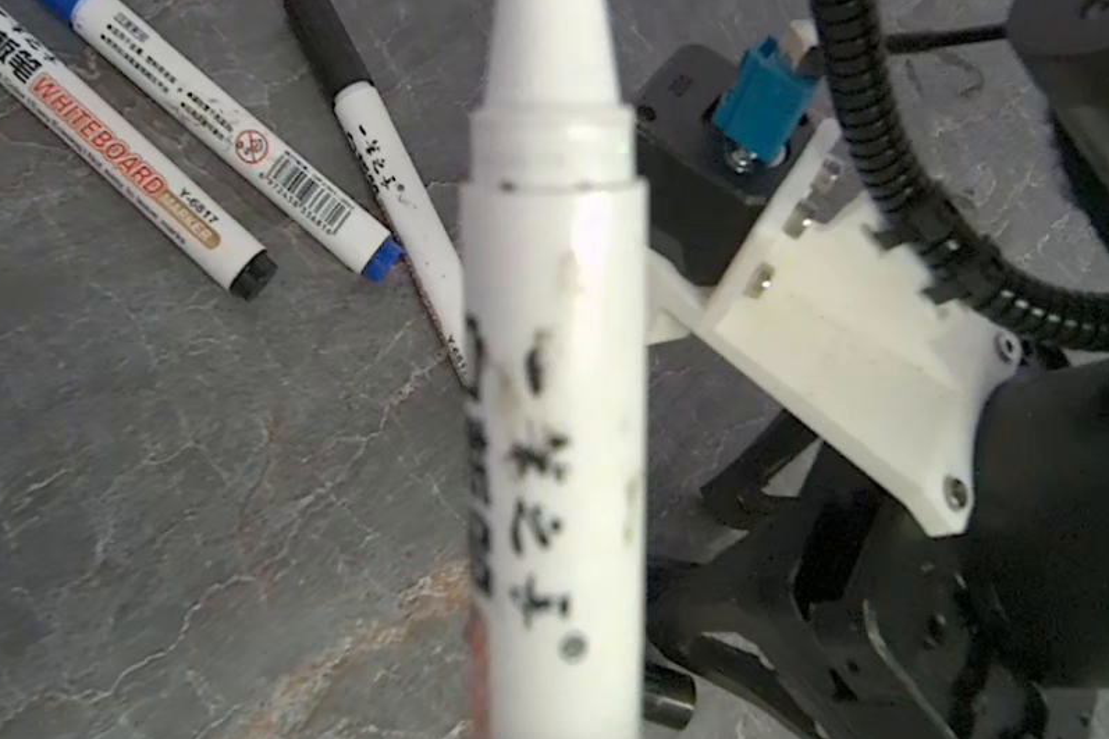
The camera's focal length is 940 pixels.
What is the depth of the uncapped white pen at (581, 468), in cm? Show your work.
Actual span: about 1.2 cm
Opposite edges: (476, 468), (646, 468)
Span in the image = 646 - 476 = 170 px
Distance = focal length * actual span / span in the image = 940 * 1.2 / 170 = 6.6 cm
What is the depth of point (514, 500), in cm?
6.4
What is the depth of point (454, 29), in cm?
31.1
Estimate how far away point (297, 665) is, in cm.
22.5
